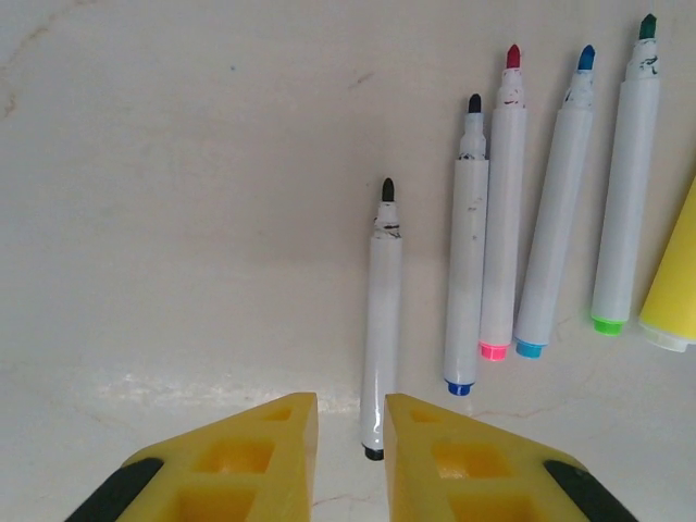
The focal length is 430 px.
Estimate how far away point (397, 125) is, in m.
0.118
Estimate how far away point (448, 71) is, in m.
0.115
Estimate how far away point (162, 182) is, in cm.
12.0
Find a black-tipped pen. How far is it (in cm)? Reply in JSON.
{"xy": [381, 327], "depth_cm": 13.1}
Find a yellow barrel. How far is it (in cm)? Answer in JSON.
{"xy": [676, 283], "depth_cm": 12.1}
